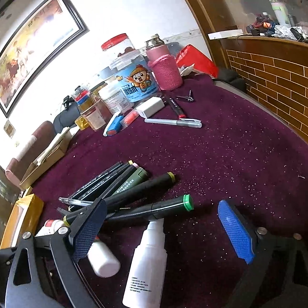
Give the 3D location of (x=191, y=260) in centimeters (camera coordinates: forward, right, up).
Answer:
(10.1, 3.2, -9.4)

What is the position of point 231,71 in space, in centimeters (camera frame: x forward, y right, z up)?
(88.3, 59.3, 65.2)

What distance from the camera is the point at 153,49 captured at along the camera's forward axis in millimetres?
333

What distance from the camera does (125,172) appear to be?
0.21m

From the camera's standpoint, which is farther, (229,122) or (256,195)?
(229,122)

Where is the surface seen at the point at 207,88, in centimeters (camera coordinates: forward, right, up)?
(26.7, 11.0, 13.8)

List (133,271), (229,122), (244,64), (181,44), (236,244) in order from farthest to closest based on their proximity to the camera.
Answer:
(181,44)
(244,64)
(229,122)
(133,271)
(236,244)

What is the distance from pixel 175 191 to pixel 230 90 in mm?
263

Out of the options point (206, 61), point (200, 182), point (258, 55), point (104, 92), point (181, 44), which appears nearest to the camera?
point (200, 182)

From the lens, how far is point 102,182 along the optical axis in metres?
0.22

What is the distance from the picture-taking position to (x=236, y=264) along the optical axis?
0.260 ft

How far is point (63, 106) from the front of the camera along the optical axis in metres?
1.52

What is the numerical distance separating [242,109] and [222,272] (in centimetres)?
20.5

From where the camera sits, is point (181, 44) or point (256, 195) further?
point (181, 44)

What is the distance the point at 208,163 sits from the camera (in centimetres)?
17.2

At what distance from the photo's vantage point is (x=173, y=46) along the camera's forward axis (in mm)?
1192

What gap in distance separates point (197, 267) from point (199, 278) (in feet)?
0.04

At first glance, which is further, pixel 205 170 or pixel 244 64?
pixel 244 64

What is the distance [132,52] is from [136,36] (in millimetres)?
1372

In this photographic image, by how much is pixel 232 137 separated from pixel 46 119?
2258mm

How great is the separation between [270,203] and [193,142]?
139 mm

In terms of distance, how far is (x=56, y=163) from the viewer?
456 millimetres

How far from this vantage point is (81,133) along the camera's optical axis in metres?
0.55
